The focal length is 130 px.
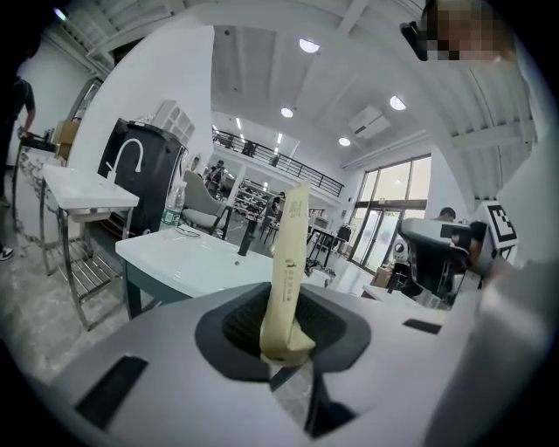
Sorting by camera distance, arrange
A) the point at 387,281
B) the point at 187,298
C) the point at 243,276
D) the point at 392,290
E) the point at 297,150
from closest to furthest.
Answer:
the point at 187,298 < the point at 243,276 < the point at 392,290 < the point at 387,281 < the point at 297,150

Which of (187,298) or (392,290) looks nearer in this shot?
(187,298)

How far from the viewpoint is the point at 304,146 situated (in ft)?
19.205

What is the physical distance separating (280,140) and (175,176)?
19.634 feet

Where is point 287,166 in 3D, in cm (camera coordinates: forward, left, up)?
(603.2, -36.7, 266.1)

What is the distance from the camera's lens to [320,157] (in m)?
6.049

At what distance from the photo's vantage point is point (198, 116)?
215.7 cm

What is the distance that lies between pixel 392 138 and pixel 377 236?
374.6cm

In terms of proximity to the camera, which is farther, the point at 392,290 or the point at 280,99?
the point at 280,99

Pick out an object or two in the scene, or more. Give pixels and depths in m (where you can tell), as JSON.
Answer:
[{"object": "sink", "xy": [188, 257], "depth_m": 0.363}, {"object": "beige stick", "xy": [288, 261]}]

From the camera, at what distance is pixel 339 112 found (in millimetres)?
3934

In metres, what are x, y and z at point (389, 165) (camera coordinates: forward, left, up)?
(4.340, -4.615, 2.368)

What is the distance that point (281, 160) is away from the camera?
598.8 centimetres

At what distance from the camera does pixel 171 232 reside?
15.88 inches

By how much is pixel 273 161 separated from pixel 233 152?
1.885 meters

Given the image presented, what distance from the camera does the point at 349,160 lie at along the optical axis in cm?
587.4

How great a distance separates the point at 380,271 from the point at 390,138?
4814 mm

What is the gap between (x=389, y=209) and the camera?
388.1 centimetres
